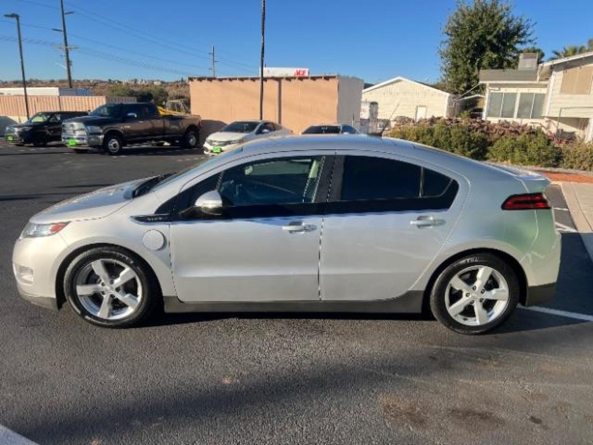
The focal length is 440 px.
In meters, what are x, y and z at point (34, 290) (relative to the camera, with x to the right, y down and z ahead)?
(-2.06, 0.53, 3.48)

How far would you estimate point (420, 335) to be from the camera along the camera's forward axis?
3555mm

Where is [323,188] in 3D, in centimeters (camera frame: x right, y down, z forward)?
(20, -26, 337)

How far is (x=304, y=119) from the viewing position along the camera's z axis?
2353 centimetres

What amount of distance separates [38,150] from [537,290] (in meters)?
21.5

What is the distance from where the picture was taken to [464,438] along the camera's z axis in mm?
2443

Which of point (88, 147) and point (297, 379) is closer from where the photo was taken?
point (297, 379)

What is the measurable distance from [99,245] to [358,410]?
224 cm

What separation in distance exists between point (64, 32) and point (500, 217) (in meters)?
40.8

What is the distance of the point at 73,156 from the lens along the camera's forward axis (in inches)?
688

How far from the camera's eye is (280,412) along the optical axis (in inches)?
104

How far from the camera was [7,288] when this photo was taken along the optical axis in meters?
4.39

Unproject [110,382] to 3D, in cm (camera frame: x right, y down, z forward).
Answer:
(-123, 105, 291)

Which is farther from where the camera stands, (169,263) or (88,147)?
(88,147)

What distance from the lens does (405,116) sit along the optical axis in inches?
1620

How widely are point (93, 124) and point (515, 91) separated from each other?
78.0 feet

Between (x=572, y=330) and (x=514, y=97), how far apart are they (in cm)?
2725

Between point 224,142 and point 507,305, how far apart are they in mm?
14003

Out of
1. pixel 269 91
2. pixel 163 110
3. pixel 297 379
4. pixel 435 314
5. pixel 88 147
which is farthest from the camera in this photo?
pixel 163 110

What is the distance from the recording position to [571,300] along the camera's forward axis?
14.0 feet

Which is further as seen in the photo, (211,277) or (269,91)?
(269,91)

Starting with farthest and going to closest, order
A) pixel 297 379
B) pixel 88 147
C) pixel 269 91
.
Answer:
pixel 269 91
pixel 88 147
pixel 297 379

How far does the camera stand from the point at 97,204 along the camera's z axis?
358 centimetres
